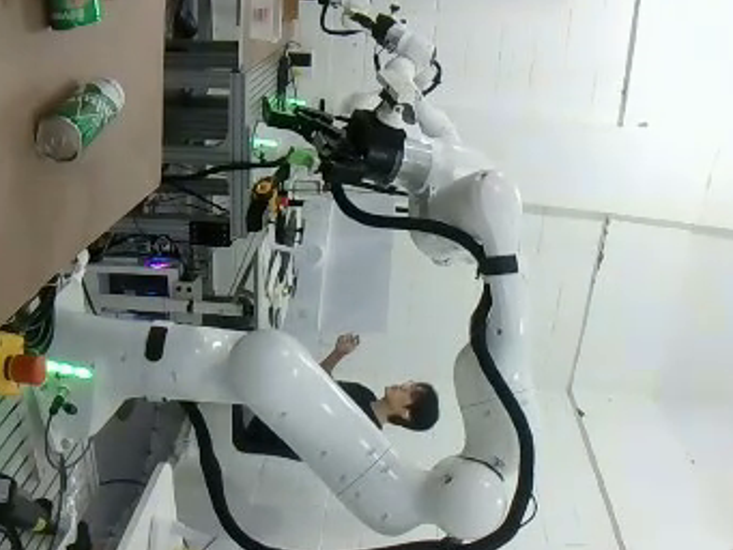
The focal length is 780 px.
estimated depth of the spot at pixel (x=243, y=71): 2.54m.
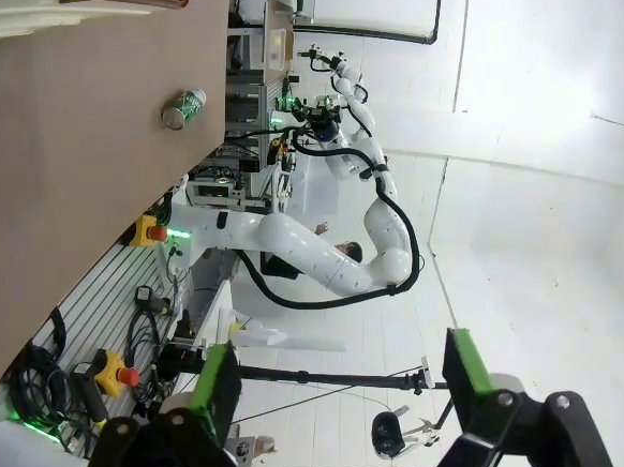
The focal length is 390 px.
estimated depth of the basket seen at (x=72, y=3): 0.18m.
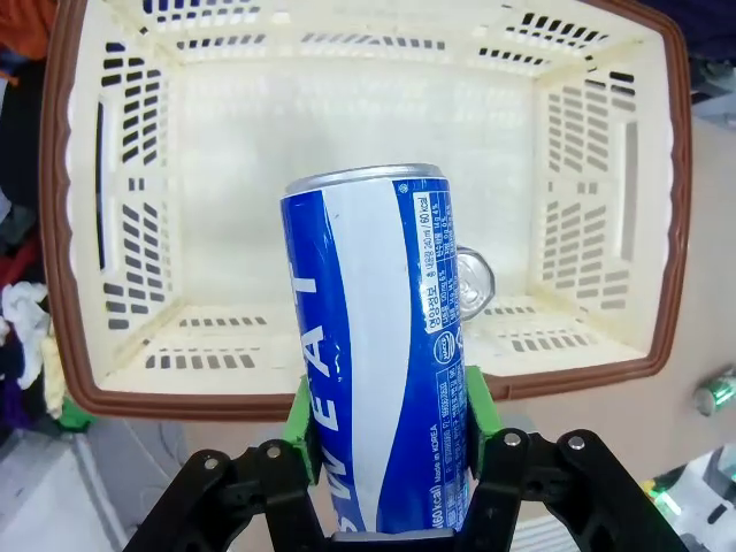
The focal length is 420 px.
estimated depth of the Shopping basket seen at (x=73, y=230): 0.18m.
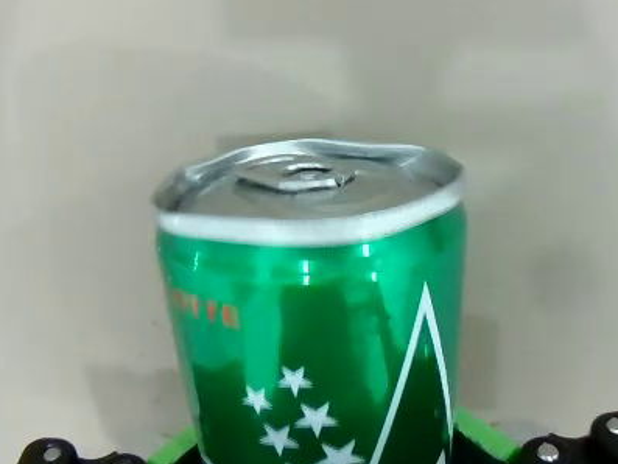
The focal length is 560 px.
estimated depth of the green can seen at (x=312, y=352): 0.08m.
